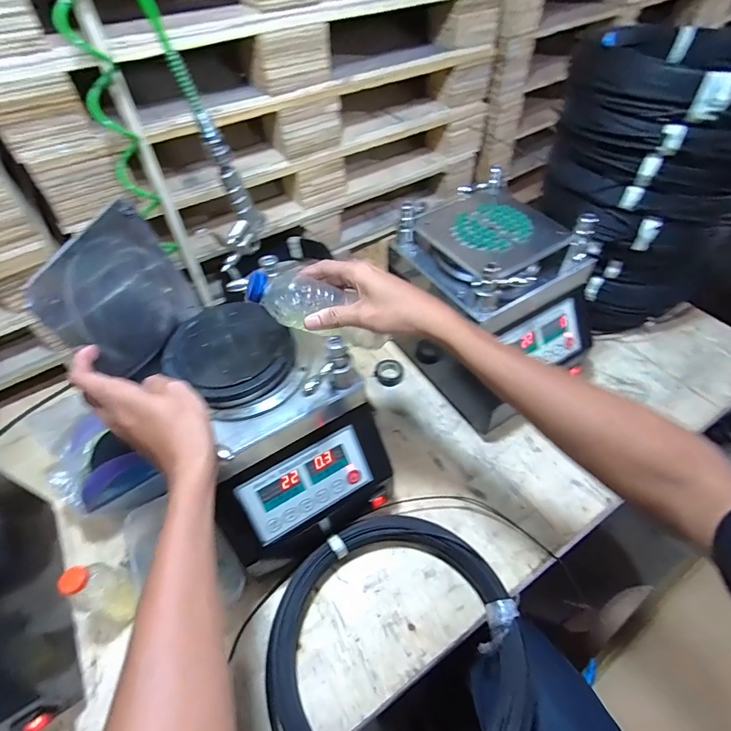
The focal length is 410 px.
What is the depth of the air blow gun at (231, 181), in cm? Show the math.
Endpoints: (206, 111), (232, 278)
True span ≈ 20.9 cm
Span in the image = √((232 − 206)² + (278 − 111)²) = 169 px
Depth = focal length × true span ÷ span in the image = 410 × 20.9 ÷ 169 = 50.7 cm
